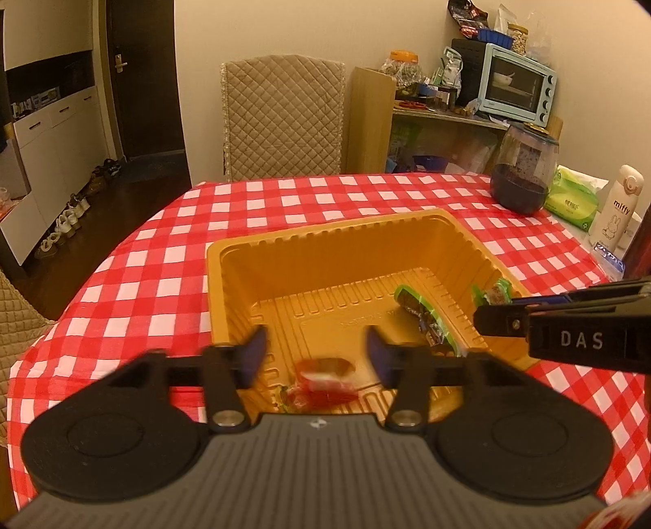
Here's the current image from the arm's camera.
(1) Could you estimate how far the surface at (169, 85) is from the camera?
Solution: roughly 216 cm
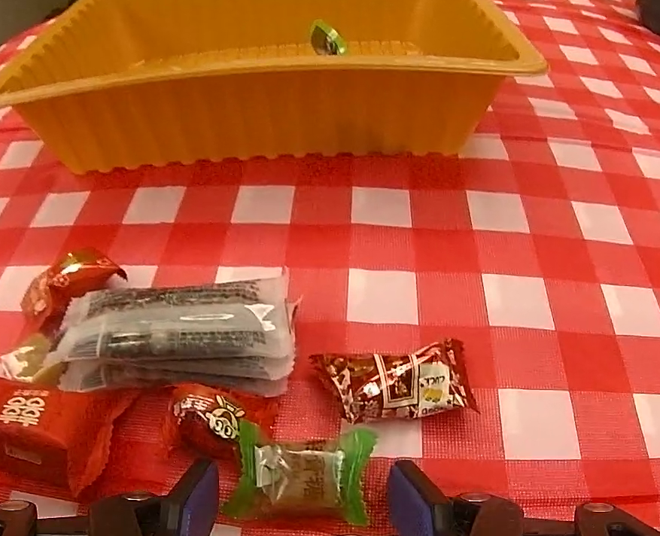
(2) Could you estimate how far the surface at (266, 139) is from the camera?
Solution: roughly 28 cm
